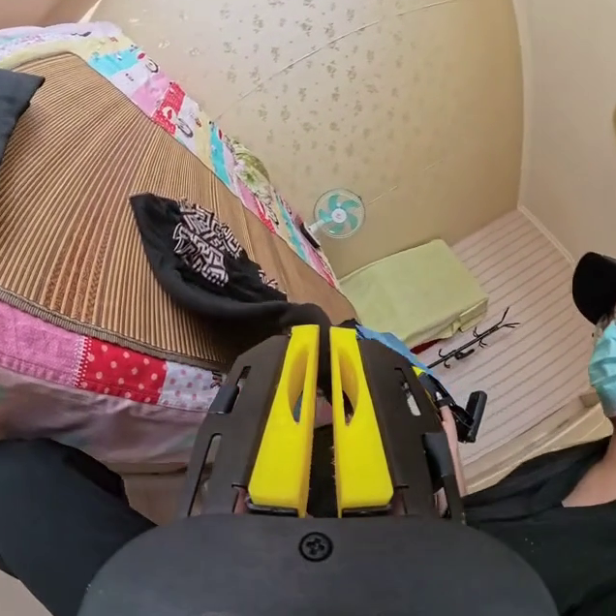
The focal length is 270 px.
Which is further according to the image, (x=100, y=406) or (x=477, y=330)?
(x=477, y=330)

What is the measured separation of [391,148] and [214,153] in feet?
4.56

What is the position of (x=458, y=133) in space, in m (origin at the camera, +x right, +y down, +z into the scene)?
(1.220, -1.503, 1.827)

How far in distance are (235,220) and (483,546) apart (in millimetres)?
1013

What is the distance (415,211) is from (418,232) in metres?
0.32

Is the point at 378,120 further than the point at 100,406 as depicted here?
Yes

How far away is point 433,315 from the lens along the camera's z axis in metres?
2.47

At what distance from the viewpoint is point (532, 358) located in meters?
2.18

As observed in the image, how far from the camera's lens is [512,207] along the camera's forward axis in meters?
2.72

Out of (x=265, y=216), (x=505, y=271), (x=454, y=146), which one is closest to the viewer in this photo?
(x=265, y=216)

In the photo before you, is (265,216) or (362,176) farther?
(362,176)

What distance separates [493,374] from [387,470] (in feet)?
9.83

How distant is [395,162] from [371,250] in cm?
96.5

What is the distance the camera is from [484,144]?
6.386ft

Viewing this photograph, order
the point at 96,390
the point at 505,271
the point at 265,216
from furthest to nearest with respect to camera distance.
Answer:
the point at 505,271 > the point at 265,216 > the point at 96,390

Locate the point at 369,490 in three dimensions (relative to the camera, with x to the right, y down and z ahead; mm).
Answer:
(15, 46, 58)

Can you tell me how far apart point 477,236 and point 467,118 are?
5.163 feet

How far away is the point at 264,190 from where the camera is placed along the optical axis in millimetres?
1503

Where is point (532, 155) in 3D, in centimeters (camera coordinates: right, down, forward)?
(224.2, -164.8, 197.6)

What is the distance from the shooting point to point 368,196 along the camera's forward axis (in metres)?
2.20

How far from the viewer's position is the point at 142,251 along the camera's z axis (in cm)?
42.5

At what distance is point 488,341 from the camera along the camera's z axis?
2.46 m

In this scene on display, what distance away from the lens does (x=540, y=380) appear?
81.60 inches
